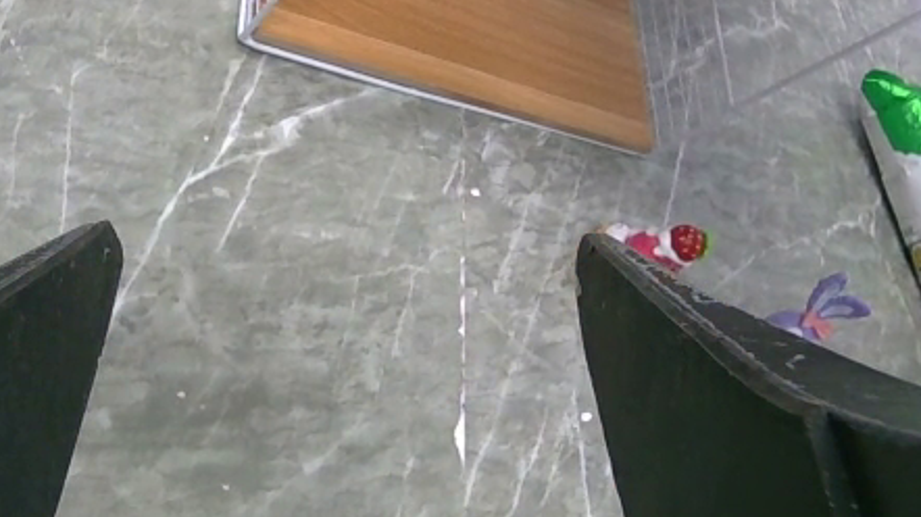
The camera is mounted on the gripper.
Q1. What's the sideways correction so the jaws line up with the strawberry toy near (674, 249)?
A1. Right 6.8 inches.

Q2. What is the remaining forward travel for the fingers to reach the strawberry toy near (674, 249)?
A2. 6.8 inches.

